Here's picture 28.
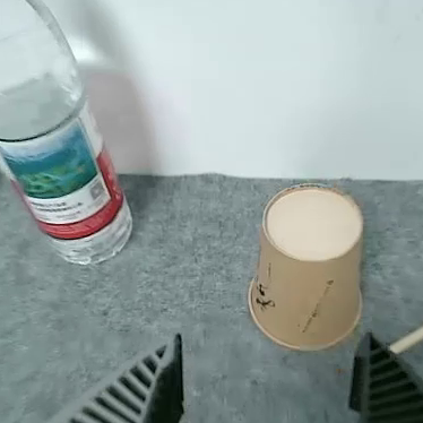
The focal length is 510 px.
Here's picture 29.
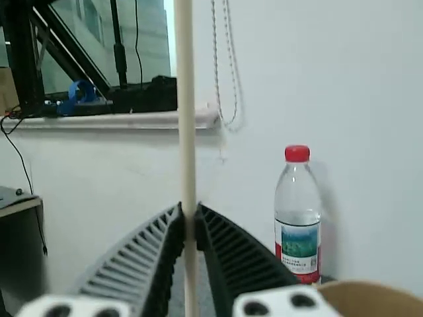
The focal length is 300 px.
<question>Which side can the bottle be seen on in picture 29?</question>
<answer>Right</answer>
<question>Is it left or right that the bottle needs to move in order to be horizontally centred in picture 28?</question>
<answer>Right</answer>
